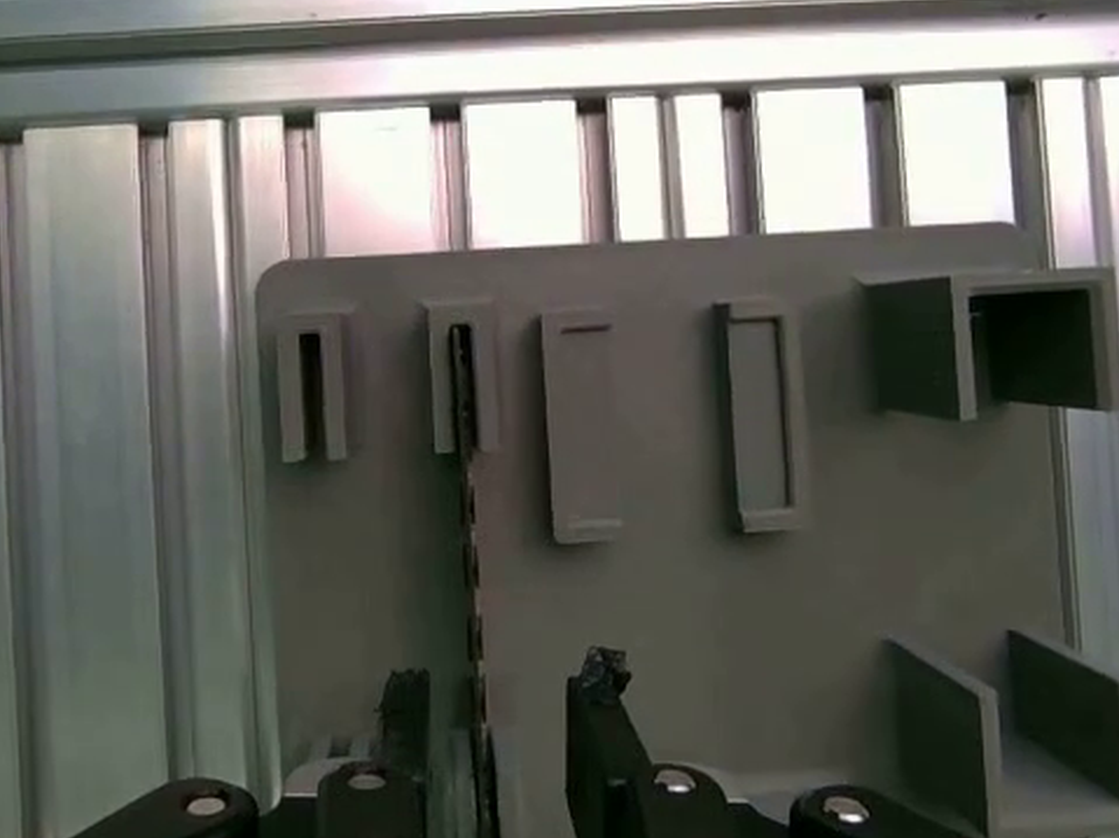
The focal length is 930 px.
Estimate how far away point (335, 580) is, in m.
0.239
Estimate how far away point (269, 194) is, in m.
0.247
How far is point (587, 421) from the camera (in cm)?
23.3
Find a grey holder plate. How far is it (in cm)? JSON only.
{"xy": [706, 503], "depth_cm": 24.1}
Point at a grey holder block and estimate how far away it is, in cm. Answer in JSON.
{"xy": [968, 341], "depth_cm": 20.5}
